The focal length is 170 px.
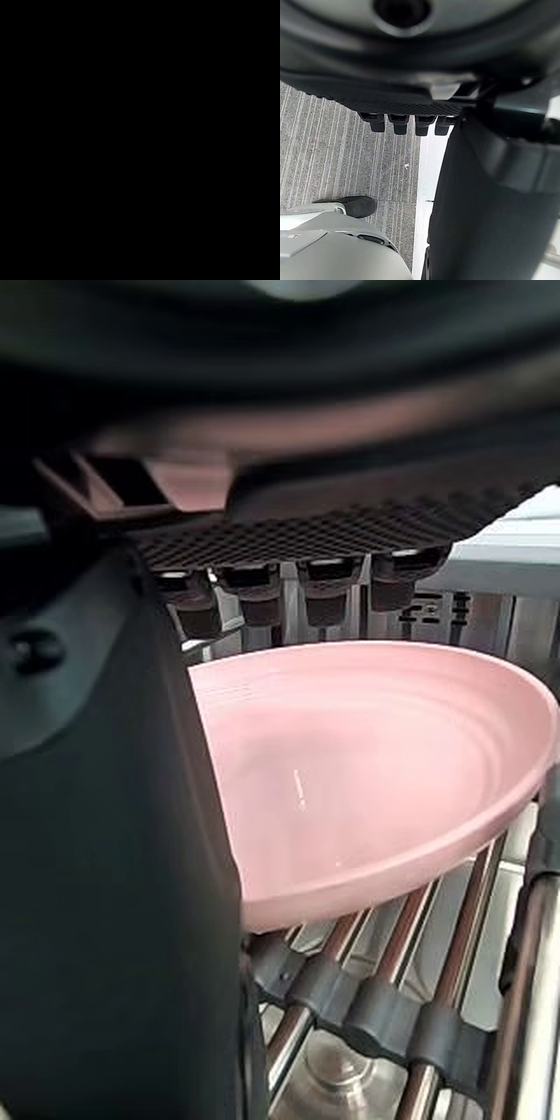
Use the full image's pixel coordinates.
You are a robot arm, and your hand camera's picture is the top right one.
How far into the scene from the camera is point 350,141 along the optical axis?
0.601m

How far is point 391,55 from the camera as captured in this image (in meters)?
0.048

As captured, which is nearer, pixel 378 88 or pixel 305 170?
pixel 378 88

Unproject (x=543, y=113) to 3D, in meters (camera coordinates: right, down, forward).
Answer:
(0.036, -0.008, 0.053)

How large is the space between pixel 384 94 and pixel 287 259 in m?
0.069

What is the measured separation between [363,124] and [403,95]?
600 millimetres

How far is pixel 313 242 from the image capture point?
0.071 meters

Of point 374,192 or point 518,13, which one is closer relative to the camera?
point 518,13

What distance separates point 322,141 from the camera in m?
0.577

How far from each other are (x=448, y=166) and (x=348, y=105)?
0.050 meters

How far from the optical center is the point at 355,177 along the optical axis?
57.6 centimetres

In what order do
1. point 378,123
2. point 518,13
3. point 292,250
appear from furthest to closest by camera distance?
point 378,123
point 292,250
point 518,13

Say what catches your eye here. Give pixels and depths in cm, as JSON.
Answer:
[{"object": "floor", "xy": [304, 146], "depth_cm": 55.9}]

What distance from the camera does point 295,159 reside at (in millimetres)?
542

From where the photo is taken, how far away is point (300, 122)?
57.3 centimetres

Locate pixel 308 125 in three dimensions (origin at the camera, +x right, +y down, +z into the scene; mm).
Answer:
(-378, -48, 577)

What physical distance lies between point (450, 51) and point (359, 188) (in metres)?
0.595

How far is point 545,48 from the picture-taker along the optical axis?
0.050 metres
